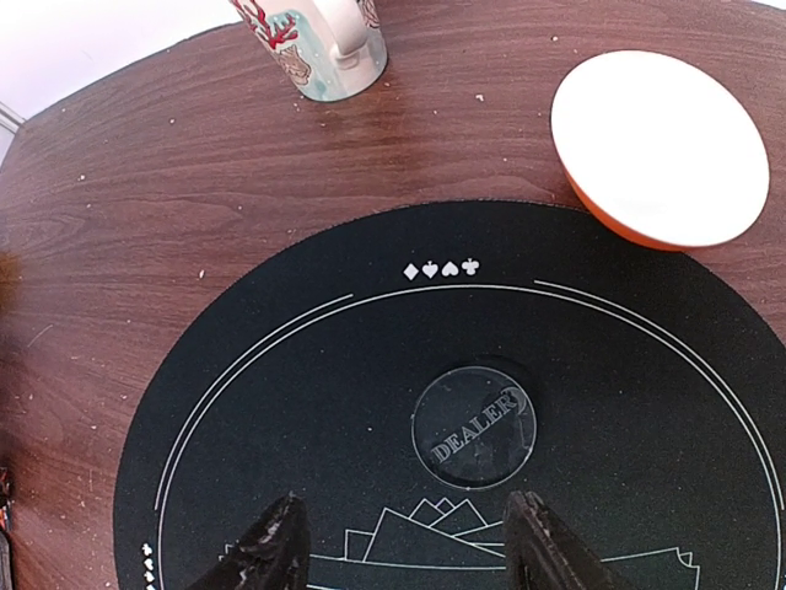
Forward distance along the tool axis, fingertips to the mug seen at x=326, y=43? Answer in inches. 8.1 in
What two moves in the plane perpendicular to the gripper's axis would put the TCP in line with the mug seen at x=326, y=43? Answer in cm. Left 4.7 cm, then up 13.9 cm
